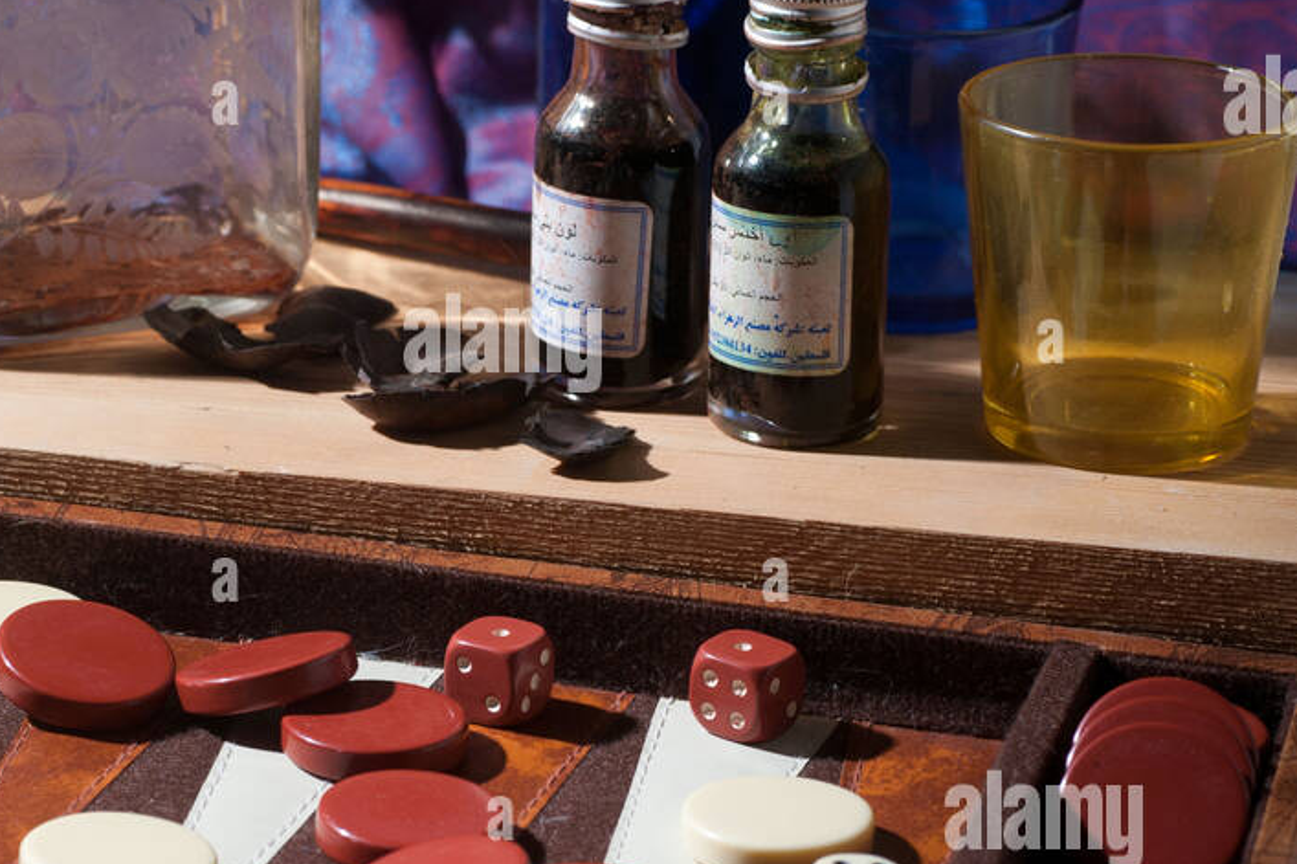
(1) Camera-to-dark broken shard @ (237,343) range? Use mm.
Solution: 798 mm
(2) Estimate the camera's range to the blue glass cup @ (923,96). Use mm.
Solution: 807 mm
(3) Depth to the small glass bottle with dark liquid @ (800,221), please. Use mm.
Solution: 734 mm
